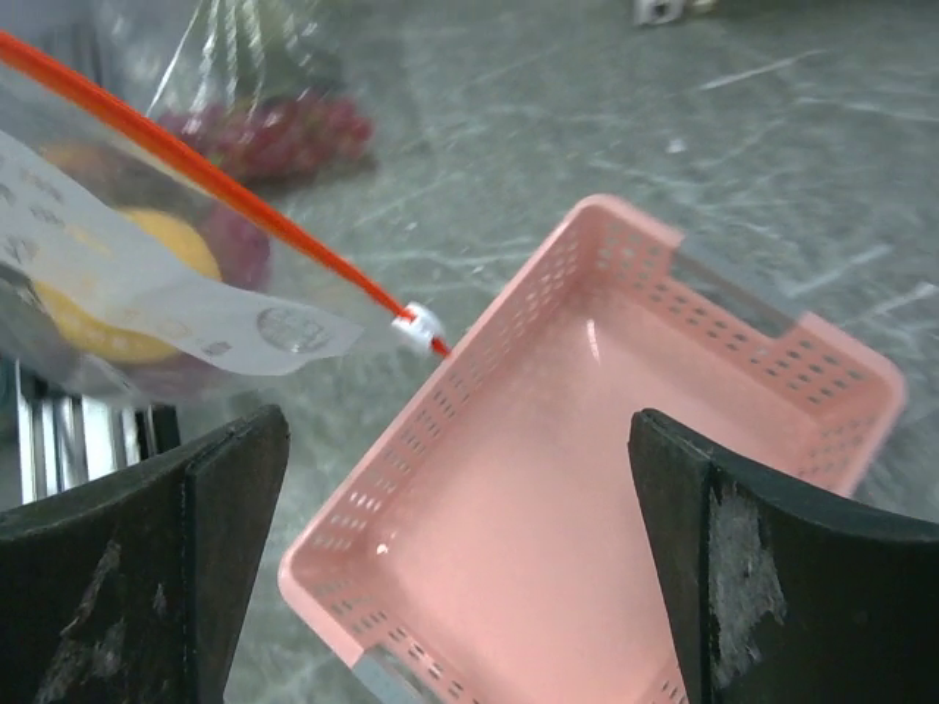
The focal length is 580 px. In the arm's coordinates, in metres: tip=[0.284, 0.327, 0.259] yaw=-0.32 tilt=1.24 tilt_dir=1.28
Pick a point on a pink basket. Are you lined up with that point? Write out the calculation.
Pink basket: pixel (474, 568)
Going straight down, the gripper lands at: (511, 505)
Offset right in the image: about -0.024 m
Offset up in the image: about -0.039 m
Image right, in the arm's axes = (cos(yaw), sin(yaw)) = (cos(-0.32), sin(-0.32)) = (0.949, -0.315)
Image up, in the arm's axes = (-sin(yaw), cos(yaw)) = (0.315, 0.949)
Move = offset right * image right + offset up * image up = -0.024 * (0.949, -0.315) + (-0.039) * (0.315, 0.949) = (-0.035, -0.029) m
Target = tip + move = (0.284, 0.327) + (-0.035, -0.029) = (0.249, 0.298) m
Distance to move = sqrt((-0.035)^2 + (-0.029)^2) = 0.045 m
Lined up (within 0.02 m)? 0.045 >= 0.02, so no
